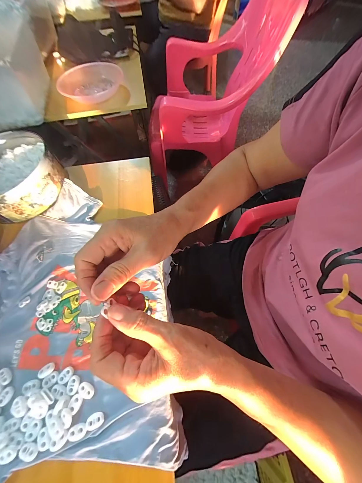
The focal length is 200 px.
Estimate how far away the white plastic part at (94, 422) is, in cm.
25.0
